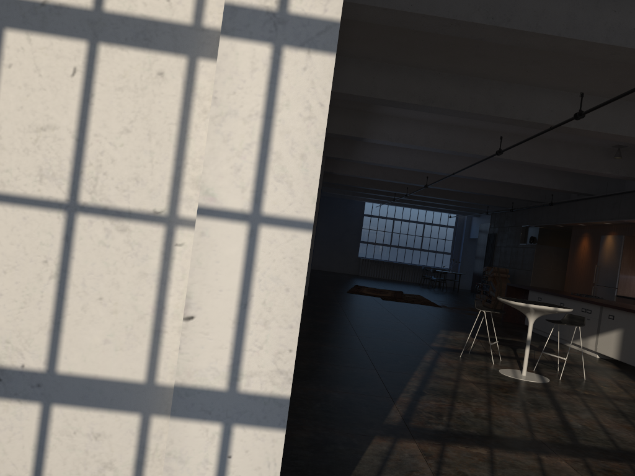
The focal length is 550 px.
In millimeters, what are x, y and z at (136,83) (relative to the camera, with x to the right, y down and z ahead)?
(-748, -606, 2004)

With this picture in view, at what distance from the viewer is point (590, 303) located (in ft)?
31.6

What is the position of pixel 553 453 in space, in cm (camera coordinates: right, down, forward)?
(161, 154, 415)

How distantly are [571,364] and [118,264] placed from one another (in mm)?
7983

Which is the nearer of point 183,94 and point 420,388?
point 183,94

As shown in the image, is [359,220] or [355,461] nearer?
[355,461]

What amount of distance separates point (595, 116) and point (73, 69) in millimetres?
7641

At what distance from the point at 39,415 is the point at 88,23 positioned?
1436 millimetres

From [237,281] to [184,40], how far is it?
2.99 feet

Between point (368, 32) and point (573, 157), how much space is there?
608 cm

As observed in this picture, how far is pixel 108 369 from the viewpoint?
2016mm

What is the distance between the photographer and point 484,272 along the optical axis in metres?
18.6

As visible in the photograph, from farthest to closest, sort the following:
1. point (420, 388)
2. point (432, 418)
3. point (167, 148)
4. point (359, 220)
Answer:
point (359, 220)
point (420, 388)
point (432, 418)
point (167, 148)

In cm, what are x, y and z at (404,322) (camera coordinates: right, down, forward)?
(126, 143, 1083)

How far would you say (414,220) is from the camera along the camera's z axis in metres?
27.0

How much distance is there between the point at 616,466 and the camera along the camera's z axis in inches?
160

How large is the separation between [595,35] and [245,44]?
4202 mm

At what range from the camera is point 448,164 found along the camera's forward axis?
13.7 metres

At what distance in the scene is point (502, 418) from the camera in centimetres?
492

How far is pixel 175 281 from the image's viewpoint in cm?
203

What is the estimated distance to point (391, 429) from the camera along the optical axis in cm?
421

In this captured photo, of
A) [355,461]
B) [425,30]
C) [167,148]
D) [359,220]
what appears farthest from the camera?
[359,220]
